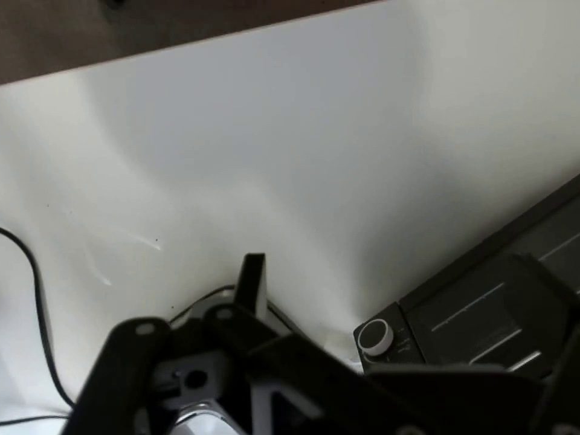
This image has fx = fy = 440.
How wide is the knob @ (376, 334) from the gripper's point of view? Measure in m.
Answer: Maybe 0.042 m.
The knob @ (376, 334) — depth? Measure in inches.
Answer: Approximately 20.2 in.
